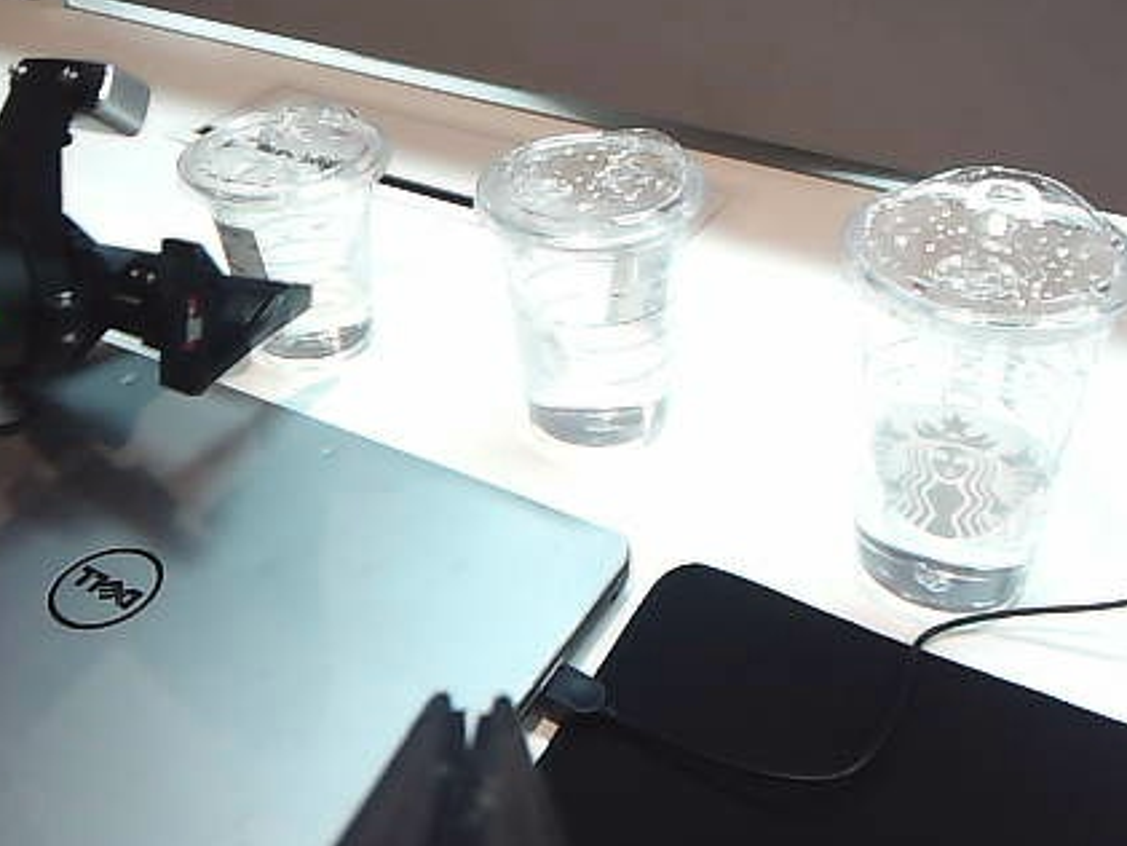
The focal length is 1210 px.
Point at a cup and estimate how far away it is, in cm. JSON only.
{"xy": [994, 279], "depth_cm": 39.3}
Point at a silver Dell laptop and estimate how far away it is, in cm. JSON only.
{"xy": [191, 619], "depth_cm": 43.9}
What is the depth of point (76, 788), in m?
0.382
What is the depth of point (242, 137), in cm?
58.9
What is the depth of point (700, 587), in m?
0.470
